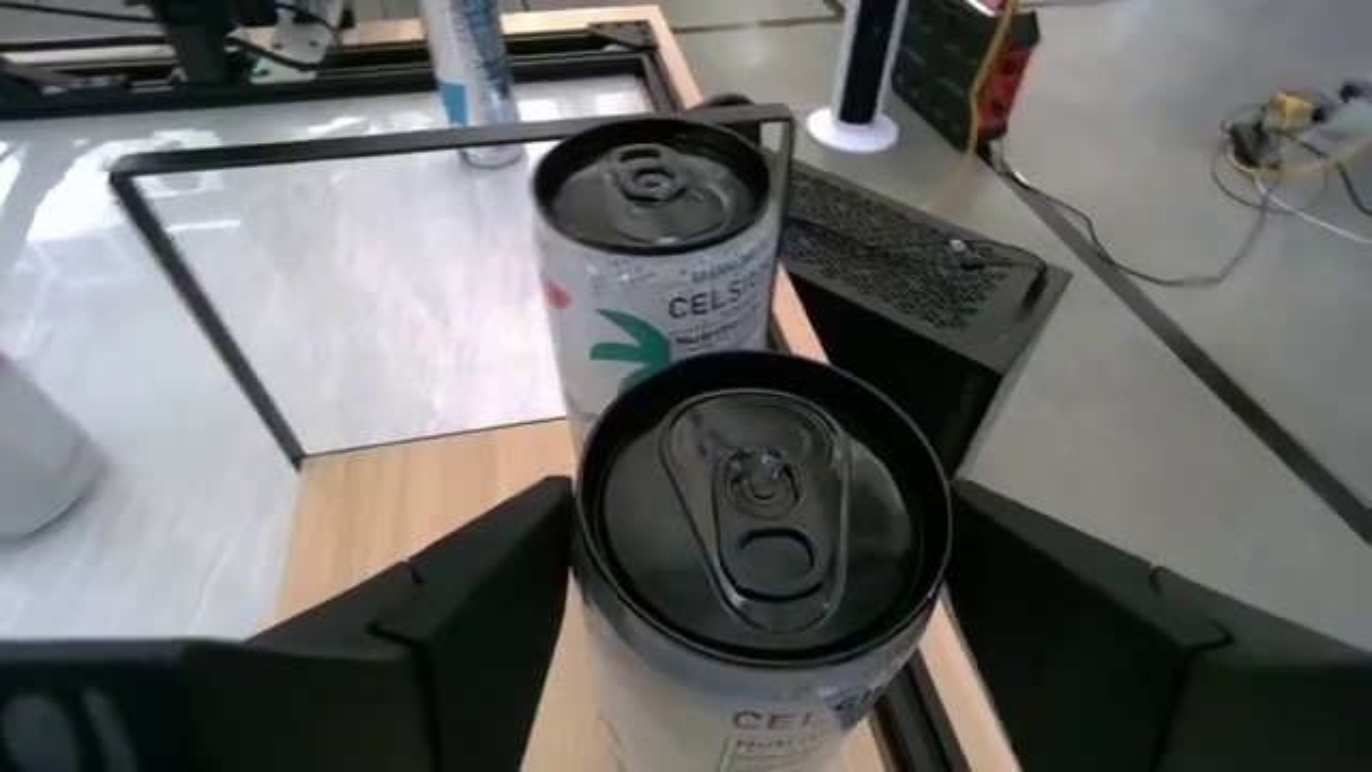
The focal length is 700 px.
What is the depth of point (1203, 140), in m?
2.388
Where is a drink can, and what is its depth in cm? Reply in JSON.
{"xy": [654, 236], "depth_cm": 14.8}
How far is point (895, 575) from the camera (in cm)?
9.3
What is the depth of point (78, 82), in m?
0.561
